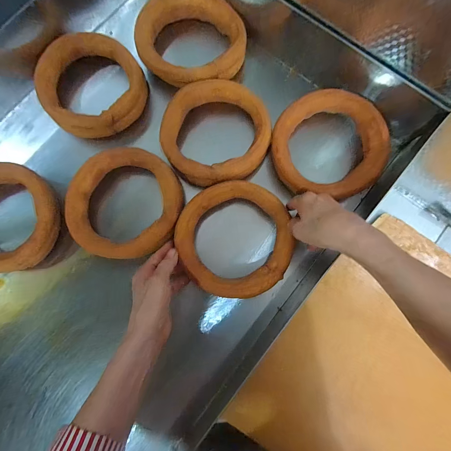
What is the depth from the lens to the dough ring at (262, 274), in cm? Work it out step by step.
Edges: (174, 239), (294, 239)
True span across the line of sight ≈ 18.6 cm
Span in pixels = 294 - 174 = 120 px
Focal length ≈ 260 px
Distance from the camera = focal length * true span / span in pixels = 260 * 18.6 / 120 = 40.3 cm
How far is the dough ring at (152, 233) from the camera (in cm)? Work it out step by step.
Edges: (65, 203), (184, 203)
True span across the line of sight ≈ 18.8 cm
Span in pixels = 184 - 65 = 119 px
Distance from the camera = focal length * true span / span in pixels = 260 * 18.8 / 119 = 41.1 cm
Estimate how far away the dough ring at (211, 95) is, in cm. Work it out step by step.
Edges: (159, 133), (271, 133)
True span across the line of sight ≈ 18.5 cm
Span in pixels = 271 - 159 = 112 px
Distance from the camera = focal length * true span / span in pixels = 260 * 18.5 / 112 = 42.9 cm
